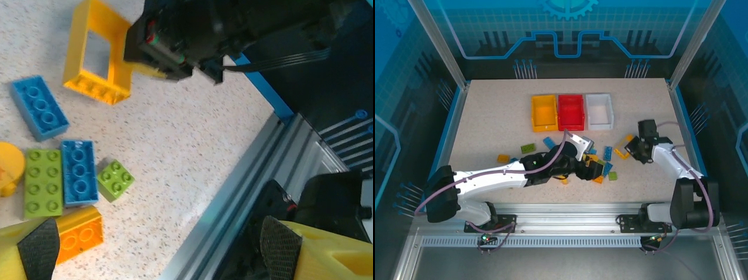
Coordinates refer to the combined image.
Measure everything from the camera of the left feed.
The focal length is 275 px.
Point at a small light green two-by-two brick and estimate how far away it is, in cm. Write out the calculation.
Location: (115, 178)
Edges: (102, 169), (123, 191)
Apparent size = √((123 - 102)² + (191 - 169)²) = 30 px
Real size ≈ 3.2 cm
Distance = focal length × real size / apparent size = 275 × 3.2 / 30 = 29.3 cm
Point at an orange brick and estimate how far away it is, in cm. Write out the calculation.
Location: (79, 231)
Edges: (66, 214), (85, 251)
Apparent size = √((85 - 66)² + (251 - 214)²) = 42 px
Real size ≈ 3.8 cm
Distance = focal length × real size / apparent size = 275 × 3.8 / 42 = 24.9 cm
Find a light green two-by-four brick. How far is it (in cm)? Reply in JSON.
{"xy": [43, 181], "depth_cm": 24.9}
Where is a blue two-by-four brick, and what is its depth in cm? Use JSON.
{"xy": [78, 171], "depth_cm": 27.4}
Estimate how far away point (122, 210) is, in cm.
29.6
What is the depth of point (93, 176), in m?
0.272
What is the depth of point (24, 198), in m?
0.251
